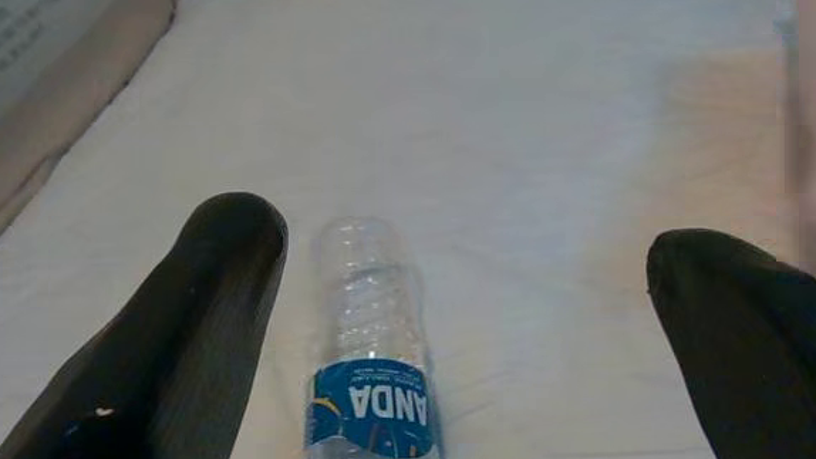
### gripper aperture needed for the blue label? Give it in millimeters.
56 mm

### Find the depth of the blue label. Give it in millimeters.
259 mm

